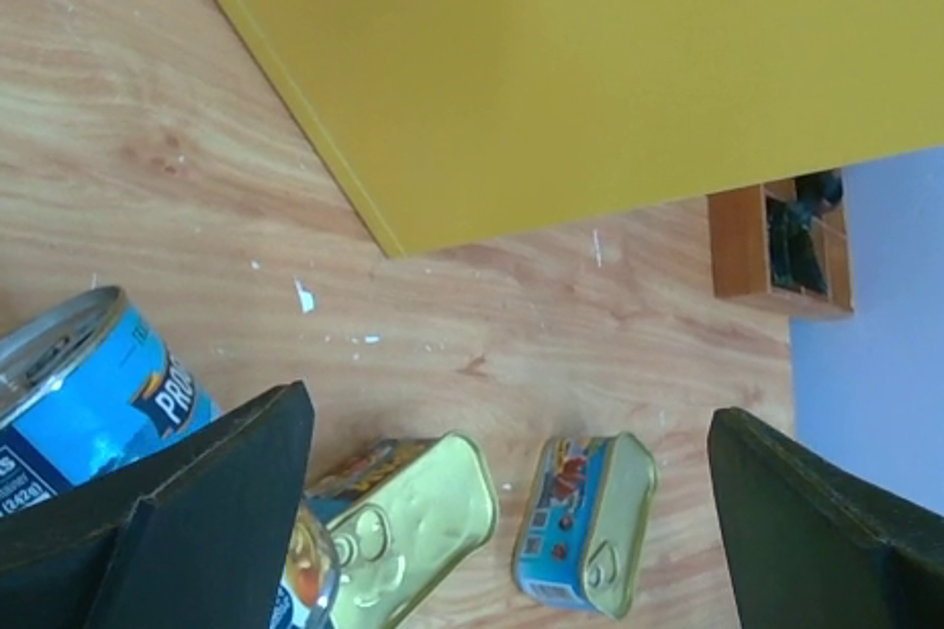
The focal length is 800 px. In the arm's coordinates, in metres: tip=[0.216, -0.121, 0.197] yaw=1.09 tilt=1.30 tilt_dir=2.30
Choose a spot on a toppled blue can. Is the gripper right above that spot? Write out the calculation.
Toppled blue can: at (31, 421)
Where the gripper would land: (62, 450)
Error right in the image ~ -0.042 m
Error up in the image ~ 0.001 m
Image right, in the arm's axes = (cos(yaw), sin(yaw)) = (cos(1.09), sin(1.09)) = (0.462, 0.887)
Image up, in the arm's axes = (-sin(yaw), cos(yaw)) = (-0.887, 0.462)
Move = error right * image right + error up * image up = -0.042 * (0.462, 0.887) + 0.001 * (-0.887, 0.462) = (-0.020, -0.037) m
New position = tip + move = (0.216, -0.121) + (-0.020, -0.037) = (0.196, -0.158) m
Distance to move = sqrt((-0.020)**2 + (-0.037)**2) = 0.042 m
Lined up (within 0.02 m)? 0.042 >= 0.02, so no
